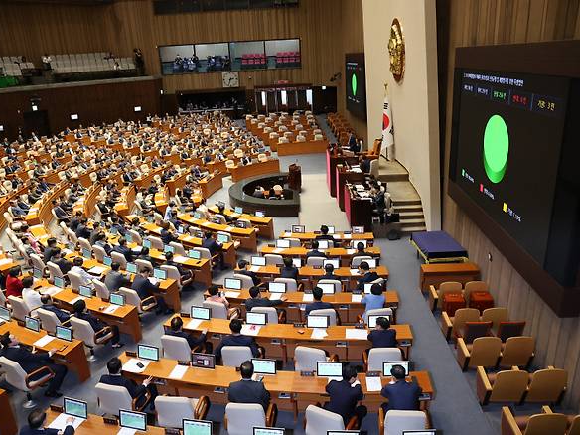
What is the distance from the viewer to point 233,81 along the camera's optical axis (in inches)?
1468

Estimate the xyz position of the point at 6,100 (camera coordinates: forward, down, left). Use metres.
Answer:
(28.21, -7.01, 17.02)

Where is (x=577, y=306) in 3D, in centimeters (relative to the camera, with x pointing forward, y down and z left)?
(663, 124, -403)

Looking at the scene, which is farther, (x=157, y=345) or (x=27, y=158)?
(x=27, y=158)

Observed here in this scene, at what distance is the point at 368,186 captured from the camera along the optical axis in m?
15.9

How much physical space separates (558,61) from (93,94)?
3284 centimetres

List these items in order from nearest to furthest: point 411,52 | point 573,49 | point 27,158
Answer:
point 573,49
point 411,52
point 27,158

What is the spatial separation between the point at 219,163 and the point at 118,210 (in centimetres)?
675

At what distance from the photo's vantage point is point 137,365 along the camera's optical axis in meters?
7.47

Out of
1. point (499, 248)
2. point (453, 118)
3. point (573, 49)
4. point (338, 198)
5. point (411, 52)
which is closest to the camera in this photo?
point (573, 49)

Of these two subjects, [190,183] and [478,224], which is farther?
[190,183]

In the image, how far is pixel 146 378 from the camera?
7.40 m

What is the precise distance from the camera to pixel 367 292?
977 cm

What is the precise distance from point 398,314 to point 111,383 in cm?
595

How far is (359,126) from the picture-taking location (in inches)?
1083

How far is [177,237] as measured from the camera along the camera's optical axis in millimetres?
13753

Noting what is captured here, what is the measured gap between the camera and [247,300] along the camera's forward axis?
9.31 m

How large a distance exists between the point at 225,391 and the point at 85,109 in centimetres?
3127

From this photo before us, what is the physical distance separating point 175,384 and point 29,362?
8.82 feet

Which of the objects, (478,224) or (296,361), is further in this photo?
(478,224)

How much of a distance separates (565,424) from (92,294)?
8953mm

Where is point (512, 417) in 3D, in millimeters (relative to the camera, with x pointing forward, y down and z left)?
(6104, 2582, -2877)

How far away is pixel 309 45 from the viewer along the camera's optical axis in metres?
36.5
